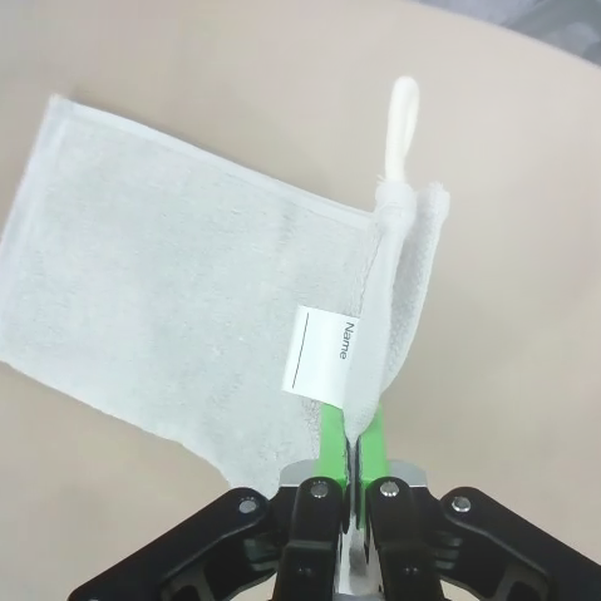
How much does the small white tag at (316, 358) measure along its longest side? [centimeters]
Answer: About 3cm.
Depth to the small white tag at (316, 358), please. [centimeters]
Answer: Roughly 14cm from the viewpoint.
